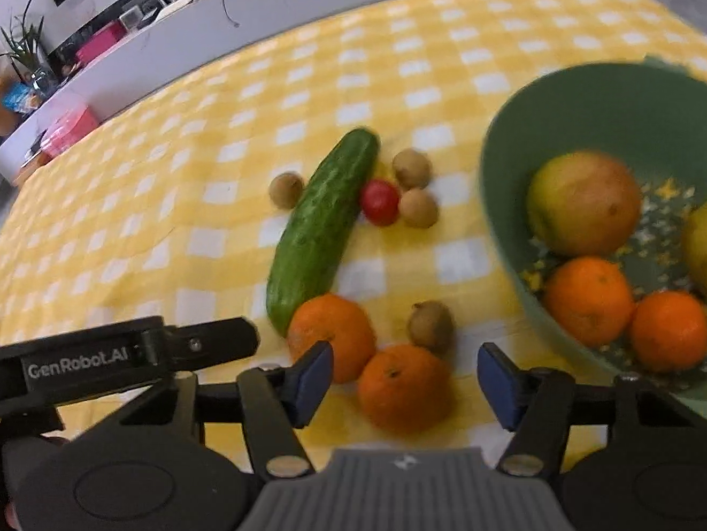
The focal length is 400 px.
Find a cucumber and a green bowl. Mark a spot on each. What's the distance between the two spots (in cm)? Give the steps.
Cucumber: pixel (312, 244), depth ≈ 22.6 cm
Green bowl: pixel (666, 123), depth ≈ 20.3 cm
Offset across the image ≈ 23.0 cm
Depth offset = 22.6 - 20.3 = 2.3 cm
Distance = √(offset across the image² + depth offset²) = √(23.0² + 2.3²) = 23.1 cm
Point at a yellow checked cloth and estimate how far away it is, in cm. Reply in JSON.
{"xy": [158, 215], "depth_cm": 32.2}
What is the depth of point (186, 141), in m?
0.362
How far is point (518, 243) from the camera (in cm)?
20.5
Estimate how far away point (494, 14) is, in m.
0.399
